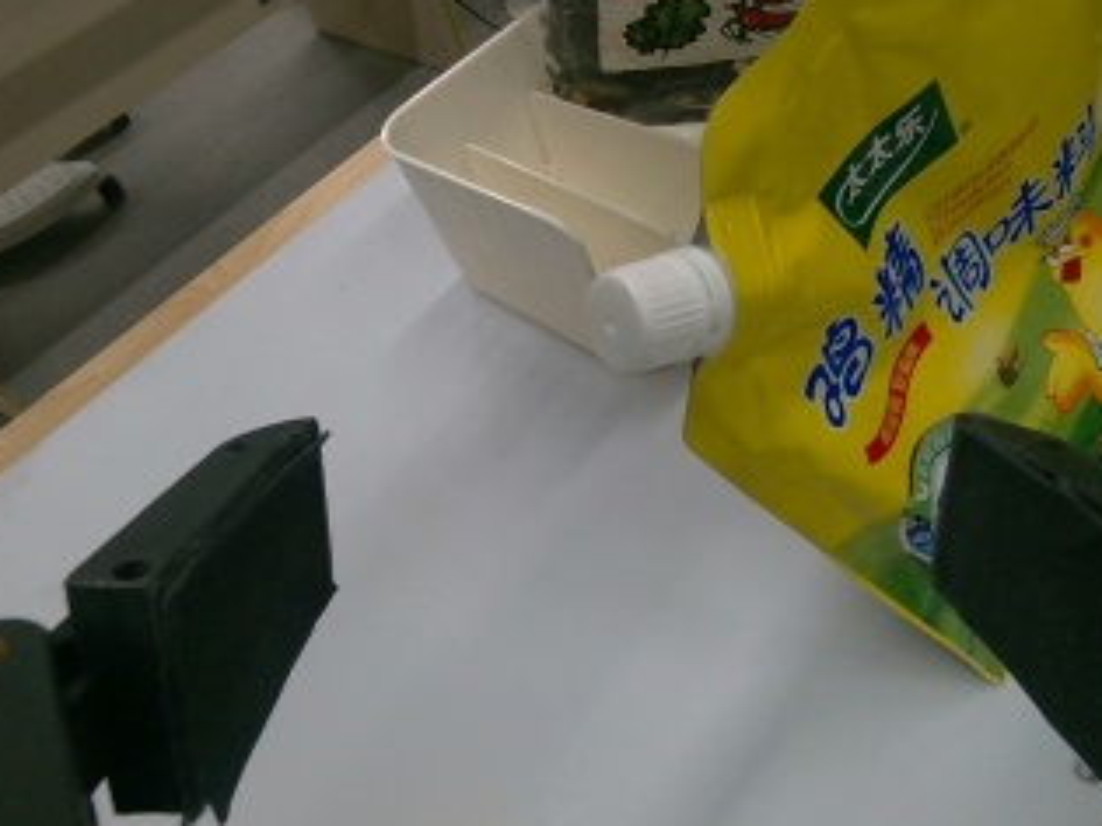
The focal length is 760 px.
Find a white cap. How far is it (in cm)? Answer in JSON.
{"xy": [659, 302], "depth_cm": 13.3}
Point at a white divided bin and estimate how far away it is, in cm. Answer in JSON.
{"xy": [557, 187], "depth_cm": 32.3}
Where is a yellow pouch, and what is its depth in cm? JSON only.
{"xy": [960, 236], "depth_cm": 18.3}
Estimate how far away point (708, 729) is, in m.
0.244
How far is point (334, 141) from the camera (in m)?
1.631
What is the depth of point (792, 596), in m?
0.263
